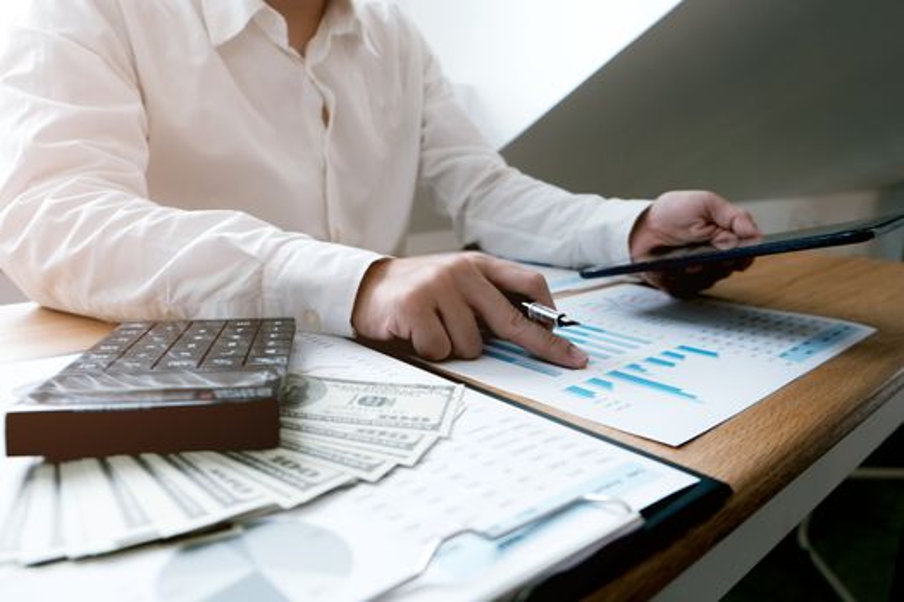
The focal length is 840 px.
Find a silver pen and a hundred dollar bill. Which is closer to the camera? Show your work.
Silver pen: at (548, 315), depth ~ 55.3 cm
Hundred dollar bill: at (372, 403), depth ~ 46.2 cm
Depths: 46.2 < 55.3
Closer to the camera: hundred dollar bill
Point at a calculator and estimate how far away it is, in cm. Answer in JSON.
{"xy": [160, 391], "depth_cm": 40.3}
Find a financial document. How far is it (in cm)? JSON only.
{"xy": [665, 360], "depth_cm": 56.2}
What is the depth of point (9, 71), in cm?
68.4
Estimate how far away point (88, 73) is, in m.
0.701
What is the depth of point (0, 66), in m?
0.690
